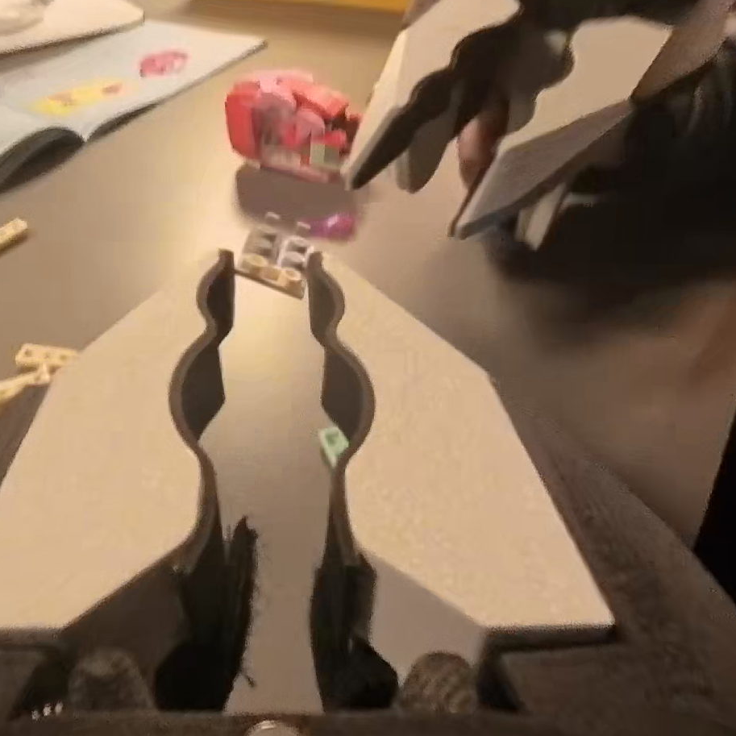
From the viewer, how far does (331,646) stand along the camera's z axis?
0.17 m

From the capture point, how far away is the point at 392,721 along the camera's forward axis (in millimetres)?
56

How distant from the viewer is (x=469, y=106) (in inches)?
9.46

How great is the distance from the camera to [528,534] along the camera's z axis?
7.8 cm

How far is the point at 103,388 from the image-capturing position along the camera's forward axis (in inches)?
3.54

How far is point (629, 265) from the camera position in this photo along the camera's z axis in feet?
0.98

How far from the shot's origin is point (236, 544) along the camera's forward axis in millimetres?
189

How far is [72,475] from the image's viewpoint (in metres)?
0.08

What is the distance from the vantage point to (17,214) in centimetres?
30.2
